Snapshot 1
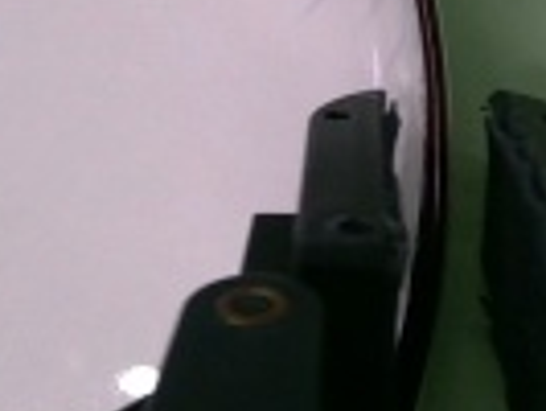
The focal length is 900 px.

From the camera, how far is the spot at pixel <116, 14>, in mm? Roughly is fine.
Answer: 162 millimeters
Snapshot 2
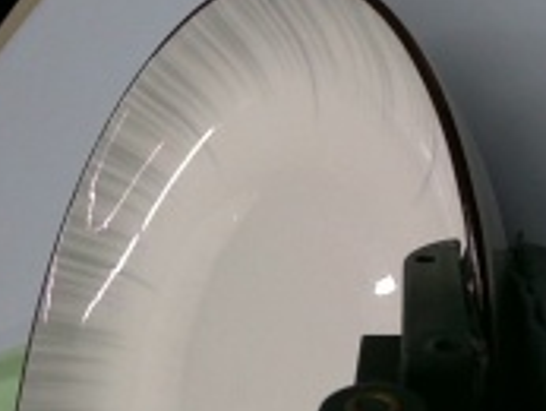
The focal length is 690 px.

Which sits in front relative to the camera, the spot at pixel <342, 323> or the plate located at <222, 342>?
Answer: the spot at pixel <342, 323>
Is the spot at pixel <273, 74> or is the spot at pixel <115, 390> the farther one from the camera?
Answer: the spot at pixel <115, 390>
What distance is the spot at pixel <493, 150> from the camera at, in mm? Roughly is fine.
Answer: 123 millimeters
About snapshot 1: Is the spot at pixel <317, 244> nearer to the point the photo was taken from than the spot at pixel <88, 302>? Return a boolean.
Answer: true
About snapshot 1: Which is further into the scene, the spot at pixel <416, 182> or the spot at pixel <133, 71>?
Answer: the spot at pixel <133, 71>
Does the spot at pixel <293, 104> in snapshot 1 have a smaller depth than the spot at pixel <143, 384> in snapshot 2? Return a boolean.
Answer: true
